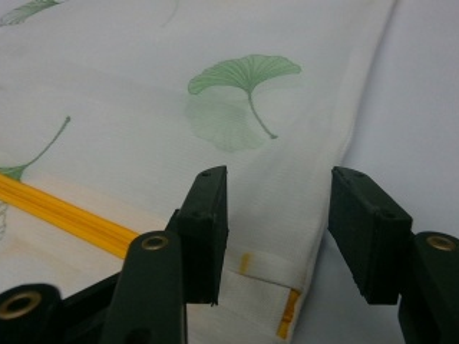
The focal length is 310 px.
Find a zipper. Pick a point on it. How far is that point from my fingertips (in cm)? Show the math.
Where the fingertips would meet: pixel (277, 195), depth ≈ 11.2 cm
Zipper: pixel (38, 205), depth ≈ 13.1 cm
Ahead = object depth − fingertip depth = 13.1 − 11.2 = 1.9 cm
Right of the fingertips ≈ -10.0 cm
Down from the fingertips ≈ 0.6 cm
Straight-line distance = √(ahead² + right² + down²) = √(1.9² + (-10.0)² + 0.6²) = 10.2 cm
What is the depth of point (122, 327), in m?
0.047
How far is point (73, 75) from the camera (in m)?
0.173
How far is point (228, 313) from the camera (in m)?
0.093
